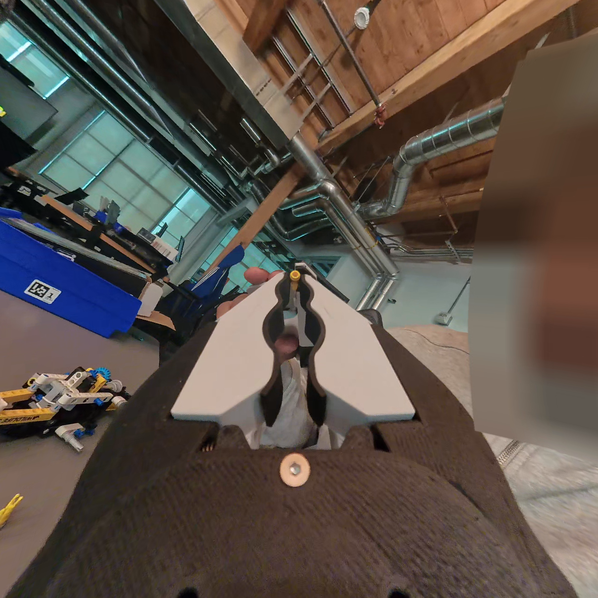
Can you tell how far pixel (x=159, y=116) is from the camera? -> 14.7 feet
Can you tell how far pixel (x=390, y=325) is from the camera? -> 10.4 feet
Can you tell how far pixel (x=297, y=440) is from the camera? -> 1.2 feet
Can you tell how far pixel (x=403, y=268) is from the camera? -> 12.0 feet
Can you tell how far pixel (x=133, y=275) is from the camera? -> 1.8 feet
